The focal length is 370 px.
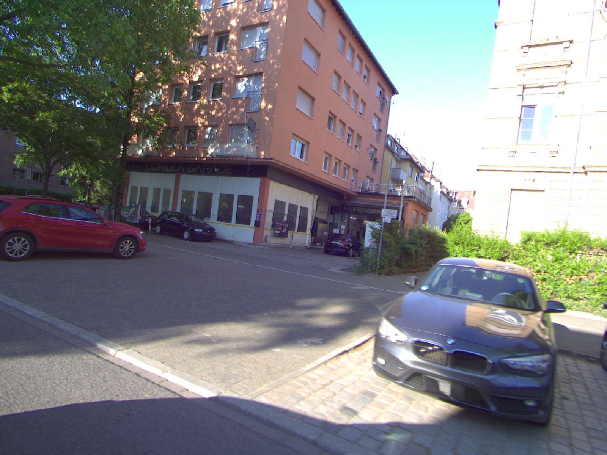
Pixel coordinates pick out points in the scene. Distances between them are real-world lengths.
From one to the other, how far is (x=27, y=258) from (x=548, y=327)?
11062 mm

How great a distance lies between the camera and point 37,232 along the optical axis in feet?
30.9

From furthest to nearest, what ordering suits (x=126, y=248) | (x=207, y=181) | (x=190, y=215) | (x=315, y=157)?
(x=315, y=157)
(x=207, y=181)
(x=190, y=215)
(x=126, y=248)

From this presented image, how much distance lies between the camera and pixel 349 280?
12366mm

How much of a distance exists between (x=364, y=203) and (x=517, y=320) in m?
25.4

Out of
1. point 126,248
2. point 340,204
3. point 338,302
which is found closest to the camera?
point 338,302

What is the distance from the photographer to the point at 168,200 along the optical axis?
25.6 m

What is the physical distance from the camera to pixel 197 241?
21538 mm

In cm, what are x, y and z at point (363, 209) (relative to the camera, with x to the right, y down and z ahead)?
(476, -133, 2963)

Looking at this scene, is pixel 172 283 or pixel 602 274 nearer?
pixel 172 283

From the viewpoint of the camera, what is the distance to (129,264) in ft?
35.5

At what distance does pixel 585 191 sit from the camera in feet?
43.5

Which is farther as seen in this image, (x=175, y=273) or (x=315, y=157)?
(x=315, y=157)

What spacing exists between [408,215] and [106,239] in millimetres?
22507

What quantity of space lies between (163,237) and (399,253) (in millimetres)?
12897

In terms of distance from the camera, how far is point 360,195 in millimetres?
30331

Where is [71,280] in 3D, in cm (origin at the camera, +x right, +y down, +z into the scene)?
(-471, 105, 775)

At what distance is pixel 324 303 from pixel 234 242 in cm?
1497

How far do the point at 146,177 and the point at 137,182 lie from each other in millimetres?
1038

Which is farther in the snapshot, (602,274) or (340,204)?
(340,204)

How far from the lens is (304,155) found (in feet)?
81.2

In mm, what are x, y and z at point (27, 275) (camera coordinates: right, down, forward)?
(-5599, 947, 7784)

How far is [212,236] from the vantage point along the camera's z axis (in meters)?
21.1
